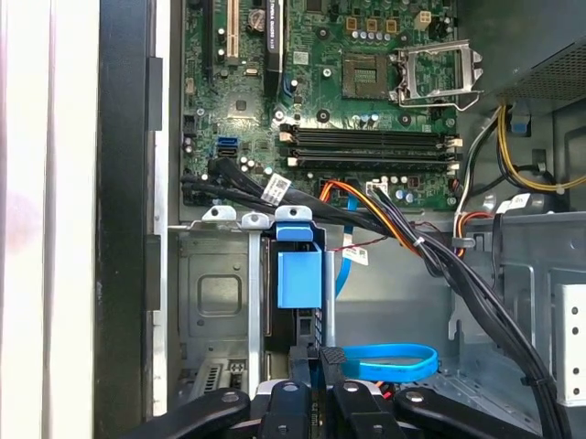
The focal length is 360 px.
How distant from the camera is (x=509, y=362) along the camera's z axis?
0.879ft

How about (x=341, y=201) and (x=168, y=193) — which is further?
(x=341, y=201)

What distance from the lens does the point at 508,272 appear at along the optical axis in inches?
10.41

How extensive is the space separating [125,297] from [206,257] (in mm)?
173

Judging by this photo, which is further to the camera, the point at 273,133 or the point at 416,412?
the point at 273,133

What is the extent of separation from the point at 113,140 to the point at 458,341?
1.085 feet

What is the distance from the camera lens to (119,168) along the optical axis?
5.76 inches

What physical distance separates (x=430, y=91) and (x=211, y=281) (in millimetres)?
261

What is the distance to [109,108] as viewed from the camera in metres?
0.147

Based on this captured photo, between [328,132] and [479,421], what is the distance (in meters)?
0.253

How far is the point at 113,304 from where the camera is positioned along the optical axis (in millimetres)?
144

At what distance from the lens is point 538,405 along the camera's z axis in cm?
20.7

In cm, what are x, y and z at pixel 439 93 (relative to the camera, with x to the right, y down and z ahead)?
(12.9, -11.4, 31.2)

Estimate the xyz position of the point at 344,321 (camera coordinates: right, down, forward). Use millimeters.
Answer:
(49, 89, 334)

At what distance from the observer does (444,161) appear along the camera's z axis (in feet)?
1.035

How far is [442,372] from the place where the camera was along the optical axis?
0.328 m

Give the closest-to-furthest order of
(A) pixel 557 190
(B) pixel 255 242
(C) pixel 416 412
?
(C) pixel 416 412, (B) pixel 255 242, (A) pixel 557 190

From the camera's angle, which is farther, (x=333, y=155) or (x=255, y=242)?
(x=333, y=155)

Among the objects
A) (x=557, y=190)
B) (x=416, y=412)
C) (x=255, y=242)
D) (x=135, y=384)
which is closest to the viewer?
(x=416, y=412)

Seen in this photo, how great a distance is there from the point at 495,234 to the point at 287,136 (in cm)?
17.5

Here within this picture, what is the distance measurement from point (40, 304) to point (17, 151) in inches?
5.19

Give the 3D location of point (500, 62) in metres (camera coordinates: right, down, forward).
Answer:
(0.166, -0.129, 0.286)

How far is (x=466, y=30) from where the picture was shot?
0.329m
